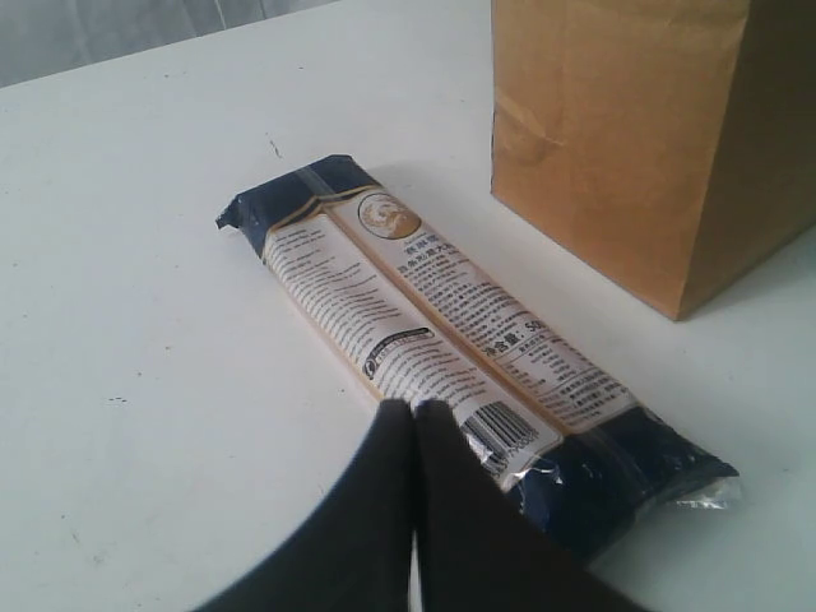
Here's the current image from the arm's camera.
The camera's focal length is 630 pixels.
<question>Is the noodle packet at x=446, y=320 within 2.9 centimetres of the gripper's line of approach?</question>
<answer>No.</answer>
<question>Guess how far the noodle packet at x=446, y=320 is from the lens.</question>
<answer>28.1 centimetres.</answer>
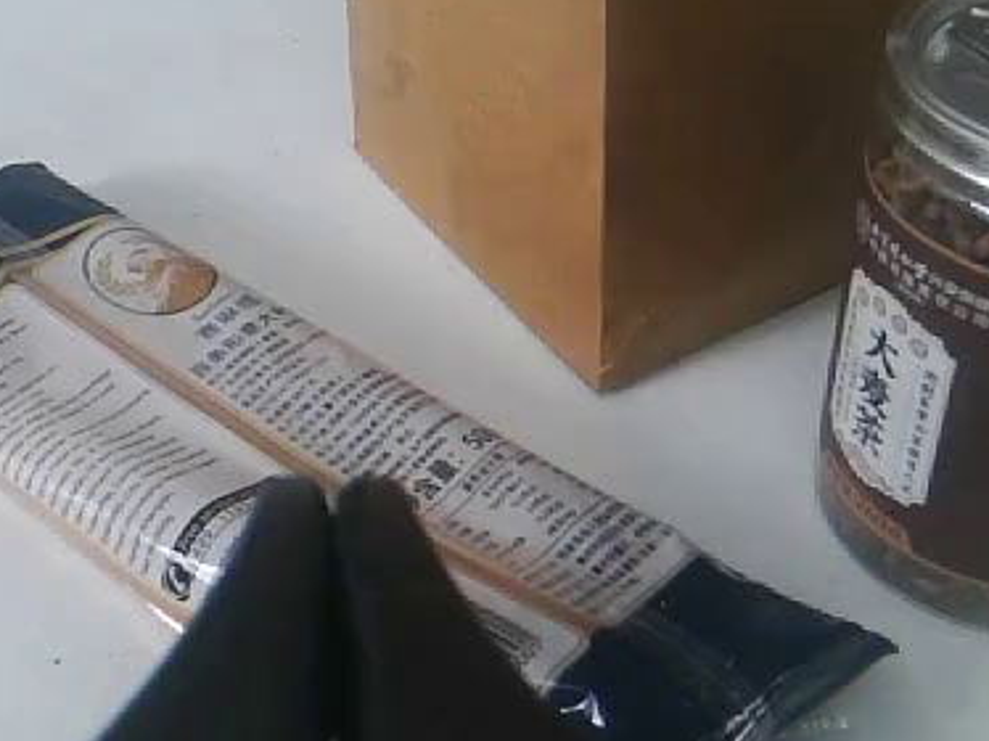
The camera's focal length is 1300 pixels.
<question>Guess how far the noodle packet is from the lens.</question>
<answer>30.9 centimetres.</answer>
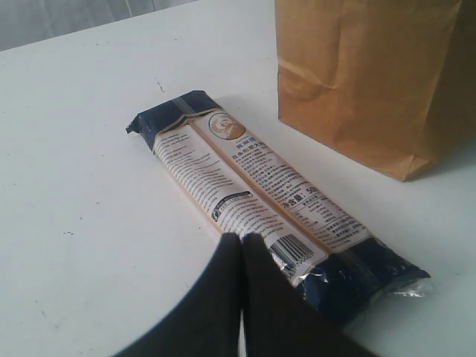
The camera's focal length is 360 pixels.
<question>Guess how far the noodle packet at x=260, y=193 is from the lens.</question>
<answer>27.2 centimetres.</answer>
